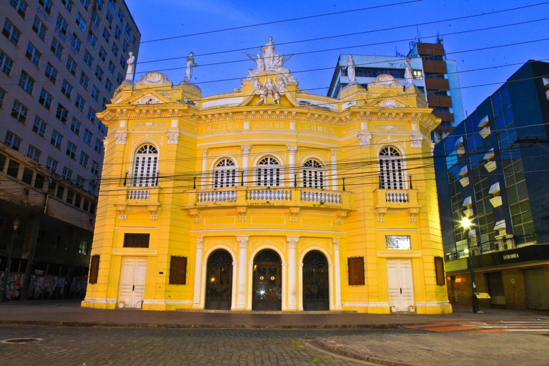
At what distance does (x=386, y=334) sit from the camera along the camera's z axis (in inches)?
474

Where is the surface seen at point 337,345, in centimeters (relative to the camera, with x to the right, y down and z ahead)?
(149, 382, 934)

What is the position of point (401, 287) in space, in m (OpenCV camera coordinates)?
(6.62, 5.45, 20.58)

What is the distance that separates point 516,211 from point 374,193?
12382mm

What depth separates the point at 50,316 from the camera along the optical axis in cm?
1514

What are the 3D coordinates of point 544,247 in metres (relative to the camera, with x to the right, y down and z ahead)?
(15.56, 3.72, 22.83)

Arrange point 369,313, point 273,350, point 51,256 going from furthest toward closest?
1. point 51,256
2. point 369,313
3. point 273,350

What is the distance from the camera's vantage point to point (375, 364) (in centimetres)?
762

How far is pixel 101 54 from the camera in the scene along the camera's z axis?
4575 cm

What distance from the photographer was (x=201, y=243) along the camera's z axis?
2142 centimetres

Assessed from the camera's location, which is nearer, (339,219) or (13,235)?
(339,219)

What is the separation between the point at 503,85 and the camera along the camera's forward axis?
28.5 meters

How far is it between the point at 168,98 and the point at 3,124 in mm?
16080

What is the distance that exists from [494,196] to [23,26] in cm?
3961

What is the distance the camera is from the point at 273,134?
2225cm

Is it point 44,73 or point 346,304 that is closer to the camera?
point 346,304

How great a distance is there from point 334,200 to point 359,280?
4306 millimetres

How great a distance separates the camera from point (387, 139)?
74.1 feet

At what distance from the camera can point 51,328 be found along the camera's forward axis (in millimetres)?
12625

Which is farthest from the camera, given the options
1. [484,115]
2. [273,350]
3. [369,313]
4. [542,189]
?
[484,115]

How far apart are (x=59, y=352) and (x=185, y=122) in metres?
16.2

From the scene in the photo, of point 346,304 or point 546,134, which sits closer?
point 346,304

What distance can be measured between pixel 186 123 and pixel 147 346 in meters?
15.7
